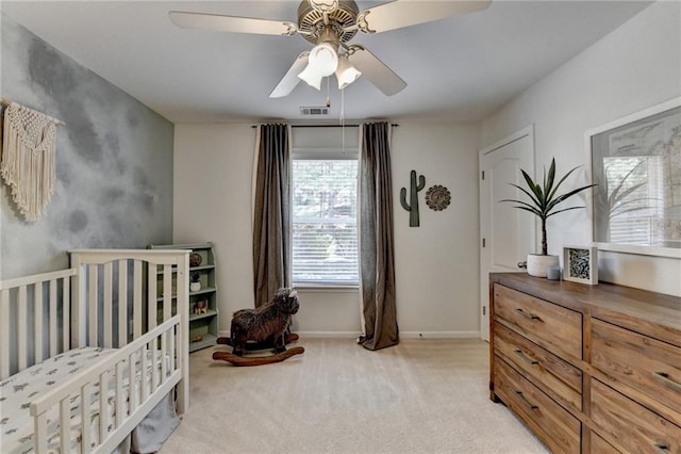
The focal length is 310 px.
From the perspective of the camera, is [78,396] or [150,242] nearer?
[78,396]

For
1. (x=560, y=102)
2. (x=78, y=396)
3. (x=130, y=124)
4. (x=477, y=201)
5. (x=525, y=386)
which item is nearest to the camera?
(x=78, y=396)

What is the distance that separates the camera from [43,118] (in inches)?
72.0

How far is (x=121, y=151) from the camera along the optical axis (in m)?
2.58

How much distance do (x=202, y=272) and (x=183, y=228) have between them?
0.53 m

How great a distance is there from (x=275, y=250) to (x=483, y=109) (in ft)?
8.10

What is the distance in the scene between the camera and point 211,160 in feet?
11.0

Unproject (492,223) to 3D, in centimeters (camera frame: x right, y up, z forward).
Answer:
(153, 4, 311)

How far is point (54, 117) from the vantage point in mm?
1945

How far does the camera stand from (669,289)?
4.85 feet

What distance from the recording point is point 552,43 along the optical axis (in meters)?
1.87

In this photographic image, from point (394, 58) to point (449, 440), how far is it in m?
2.38

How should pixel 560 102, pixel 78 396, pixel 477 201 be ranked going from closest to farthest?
1. pixel 78 396
2. pixel 560 102
3. pixel 477 201

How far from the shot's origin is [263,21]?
4.17ft

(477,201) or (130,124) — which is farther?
(477,201)

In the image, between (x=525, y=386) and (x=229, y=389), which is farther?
(x=229, y=389)

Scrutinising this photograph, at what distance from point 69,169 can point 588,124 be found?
3394mm

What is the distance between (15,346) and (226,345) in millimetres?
1662

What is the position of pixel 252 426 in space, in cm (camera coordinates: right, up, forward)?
(-53, -121, 187)

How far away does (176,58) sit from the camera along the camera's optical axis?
6.69 feet

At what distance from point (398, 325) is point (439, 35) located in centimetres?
263

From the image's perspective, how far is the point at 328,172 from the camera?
3365 mm

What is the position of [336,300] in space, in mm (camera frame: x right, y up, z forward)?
(-40, -790, 3336)
